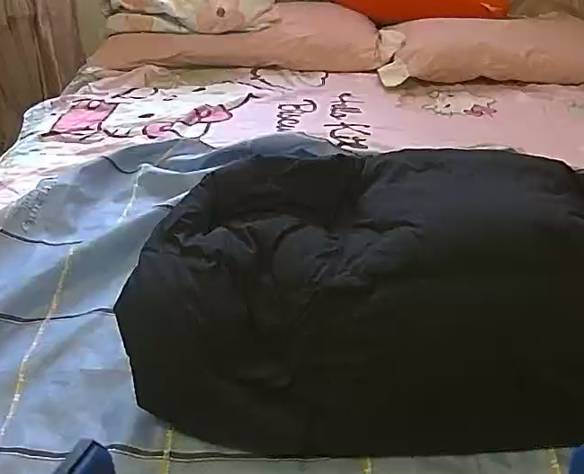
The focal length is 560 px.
Input: quick q: the dark navy puffy garment at (x=448, y=299) under 9.2 inches from the cam?
Output: no
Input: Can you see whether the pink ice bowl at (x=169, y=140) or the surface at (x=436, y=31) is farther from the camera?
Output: pink ice bowl not visible
